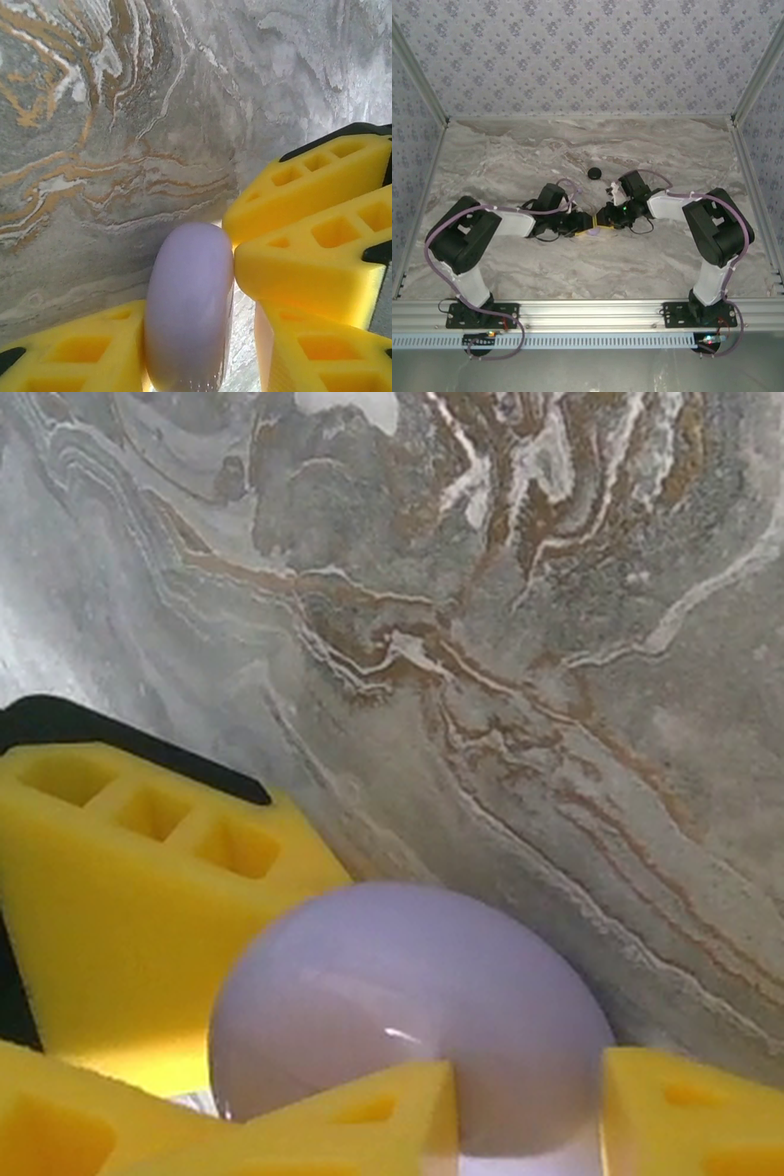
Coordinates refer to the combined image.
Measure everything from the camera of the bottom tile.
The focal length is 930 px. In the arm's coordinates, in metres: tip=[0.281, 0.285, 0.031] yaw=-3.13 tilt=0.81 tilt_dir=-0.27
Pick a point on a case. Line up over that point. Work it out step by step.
Case: at (400, 1034)
Spot straight below the gripper: (528, 1094)
Gap right in the picture ≈ -0.011 m
Gap up in the picture ≈ 0.005 m
Picture right, in the arm's axes = (cos(yaw), sin(yaw)) = (cos(-3.13), sin(-3.13)) = (-1.000, -0.012)
Picture up, in the arm's axes = (-sin(yaw), cos(yaw)) = (0.012, -1.000)
Move = gap right × picture right + gap up × picture up = -0.011 × (-1.000, -0.012) + 0.005 × (0.012, -1.000) = (0.011, -0.005) m
Target = tip + move = (0.281, 0.285) + (0.011, -0.005) = (0.292, 0.280) m
Length of the move = √(0.011² + (-0.005)²) = 0.012 m
Lined up already (within 0.02 m)? 0.012 < 0.02, so yes
